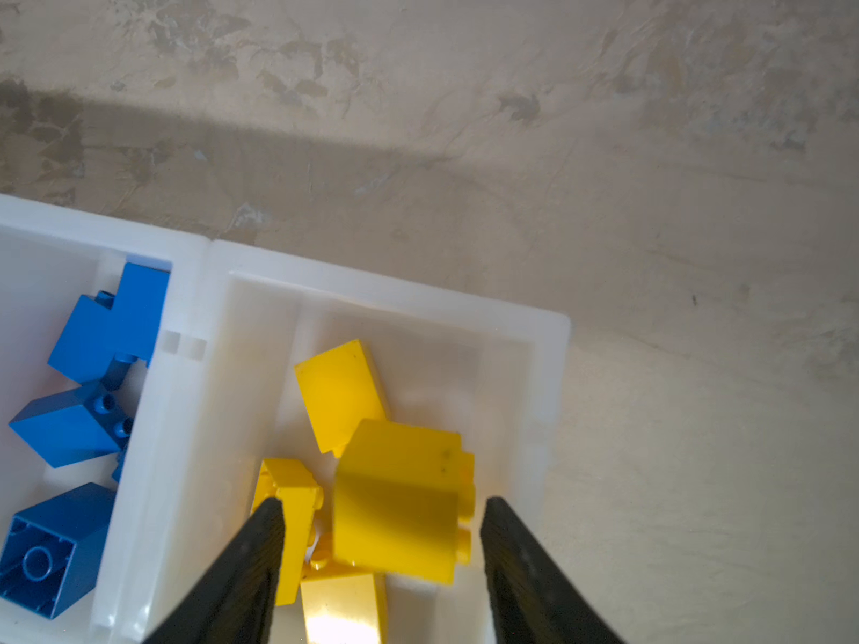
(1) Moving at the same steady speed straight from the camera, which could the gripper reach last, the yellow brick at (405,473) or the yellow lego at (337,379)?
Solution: The yellow lego
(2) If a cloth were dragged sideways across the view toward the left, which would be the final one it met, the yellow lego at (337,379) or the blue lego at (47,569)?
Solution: The blue lego
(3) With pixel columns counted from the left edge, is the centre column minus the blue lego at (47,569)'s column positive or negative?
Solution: Positive
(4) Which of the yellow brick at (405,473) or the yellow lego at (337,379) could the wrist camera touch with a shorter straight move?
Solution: The yellow brick
